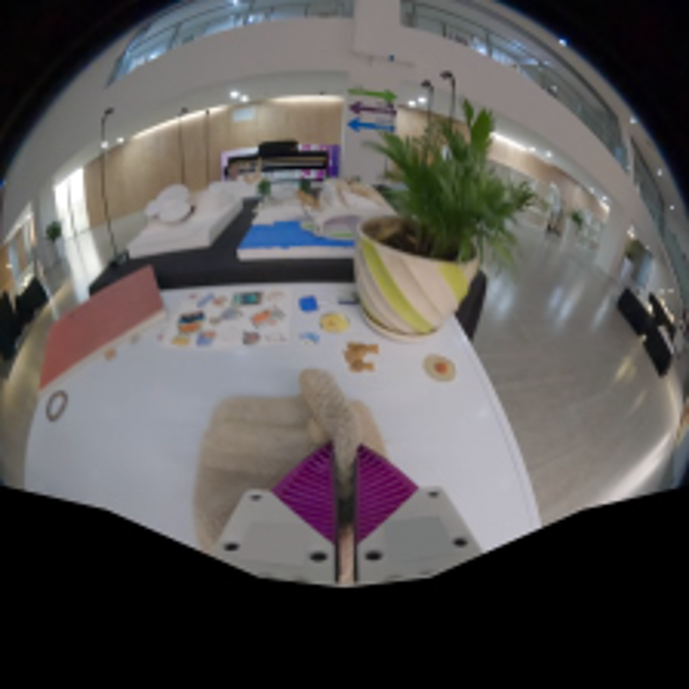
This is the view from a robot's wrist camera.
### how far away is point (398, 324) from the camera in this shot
roughly 37 cm

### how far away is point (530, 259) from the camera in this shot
roughly 317 cm

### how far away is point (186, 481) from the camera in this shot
roughly 22 cm

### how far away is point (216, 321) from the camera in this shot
roughly 41 cm

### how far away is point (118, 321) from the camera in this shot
roughly 38 cm

